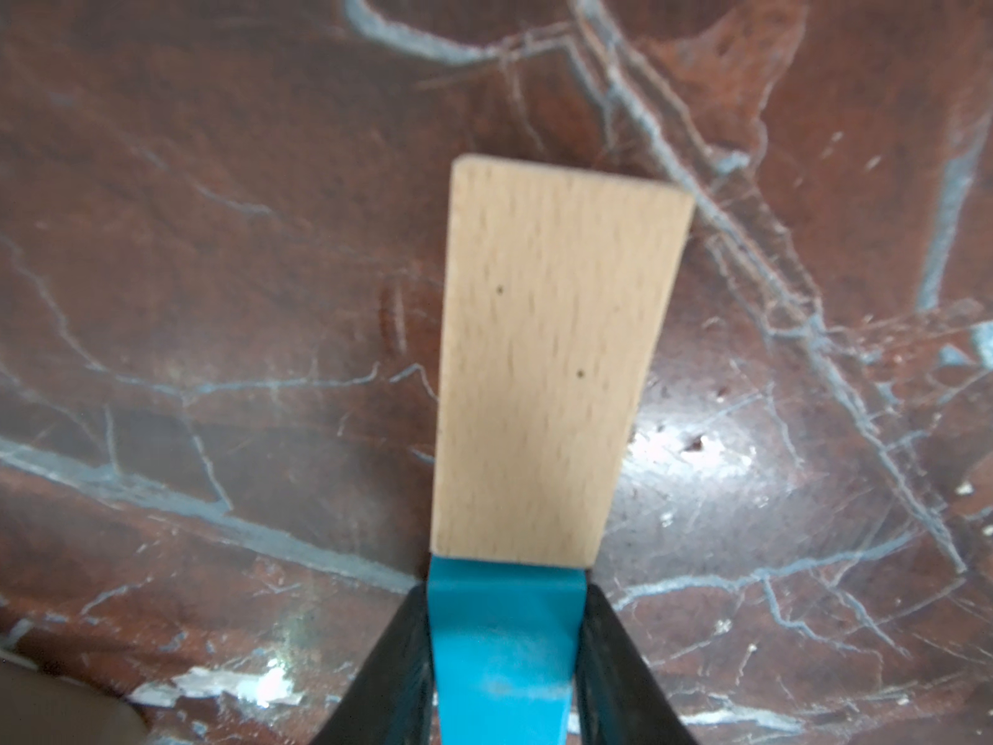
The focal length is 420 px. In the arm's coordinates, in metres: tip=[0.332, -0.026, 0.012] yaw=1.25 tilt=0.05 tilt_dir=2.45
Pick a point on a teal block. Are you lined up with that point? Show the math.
Teal block: pixel (503, 644)
Going straight down, the gripper lands at: (506, 607)
Gap right in the picture ≈ 0.000 m
Gap up in the picture ≈ 0.004 m
Picture right, in the arm's axes = (cos(yaw), sin(yaw)) = (cos(1.25), sin(1.25)) = (0.315, 0.949)
Picture up, in the arm's axes = (-sin(yaw), cos(yaw)) = (-0.949, 0.315)
Move = gap right · picture right + gap up · picture up = 0.000 · (0.315, 0.949) + 0.004 · (-0.949, 0.315) = (-0.004, 0.001) m
Goal = tip + move = (0.332, -0.026) + (-0.004, 0.001) = (0.328, -0.025) m
Length of the move = √((-0.004)² + 0.001²) = 0.004 m
Lined up (within 0.02 m)? 0.004 < 0.02, so yes
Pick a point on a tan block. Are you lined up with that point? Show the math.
Tan block: pixel (556, 355)
Going straight down, the gripper lands at: (506, 607)
Gap right in the picture ≈ 0.006 m
Gap up in the picture ≈ 0.063 m
Picture right, in the arm's axes = (cos(yaw), sin(yaw)) = (cos(1.25), sin(1.25)) = (0.315, 0.949)
Picture up, in the arm's axes = (-sin(yaw), cos(yaw)) = (-0.949, 0.315)
Move = gap right · picture right + gap up · picture up = 0.006 · (0.315, 0.949) + 0.063 · (-0.949, 0.315) = (-0.058, 0.026) m
Goal = tip + move = (0.332, -0.026) + (-0.058, 0.026) = (0.274, 0.000) m
Length of the move = √((-0.058)² + 0.026²) = 0.064 m
Lined up (within 0.02 m)? 0.064 ≥ 0.02, so no
